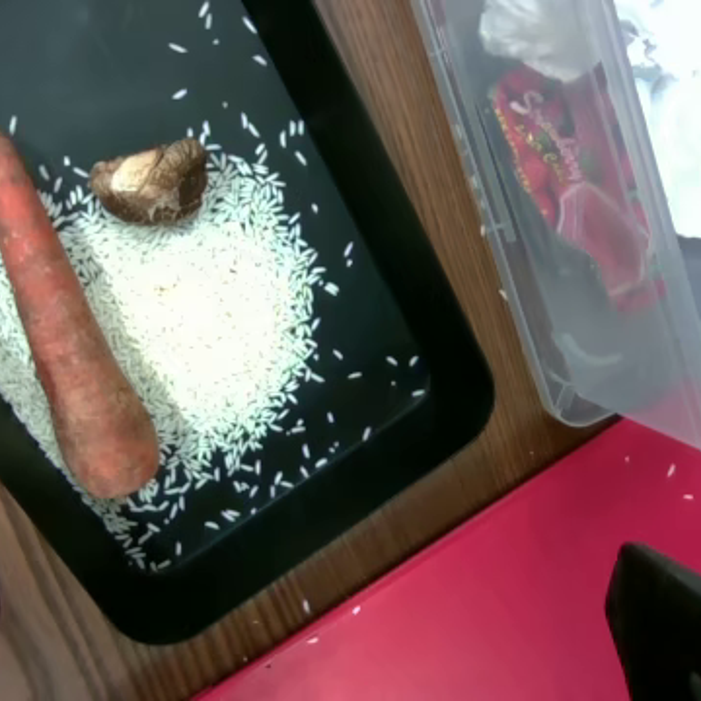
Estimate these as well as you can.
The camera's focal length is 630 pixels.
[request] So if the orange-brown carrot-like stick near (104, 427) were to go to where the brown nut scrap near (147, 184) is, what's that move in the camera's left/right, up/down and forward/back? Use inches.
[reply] right 0.6 in / up 3.5 in / forward 0.0 in
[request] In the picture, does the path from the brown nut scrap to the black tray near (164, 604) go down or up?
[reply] down
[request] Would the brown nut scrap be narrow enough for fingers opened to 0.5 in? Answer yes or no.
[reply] no
